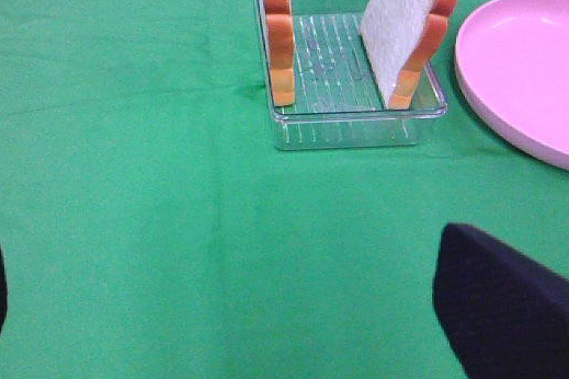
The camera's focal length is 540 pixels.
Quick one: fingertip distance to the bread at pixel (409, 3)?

about 36.4 centimeters

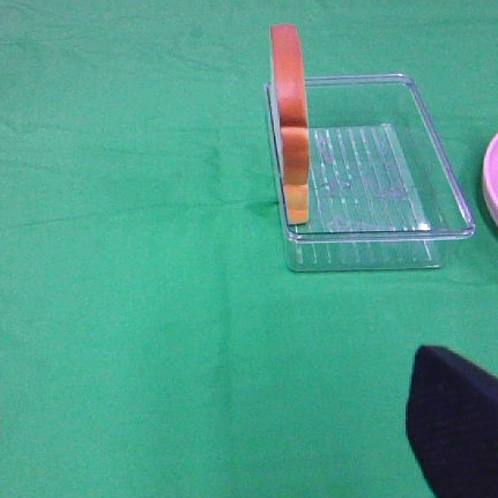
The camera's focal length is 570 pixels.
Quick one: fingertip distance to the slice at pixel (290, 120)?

about 30.7 centimeters

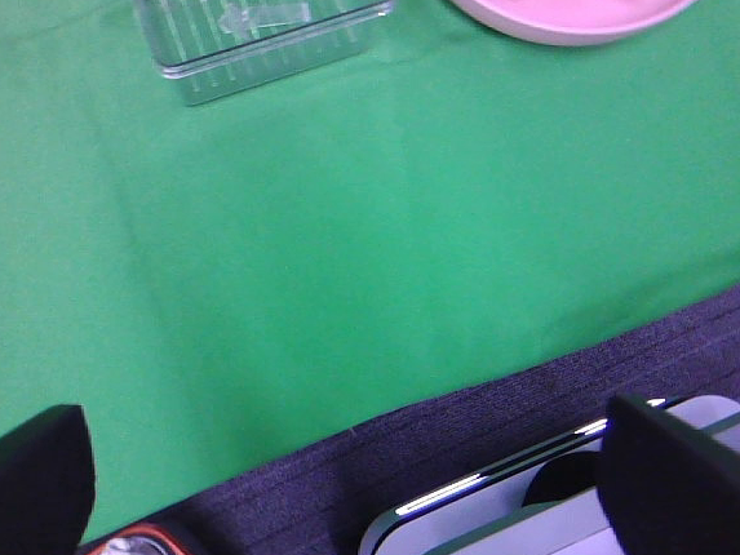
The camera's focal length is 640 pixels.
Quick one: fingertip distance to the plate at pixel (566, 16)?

about 35.9 centimeters

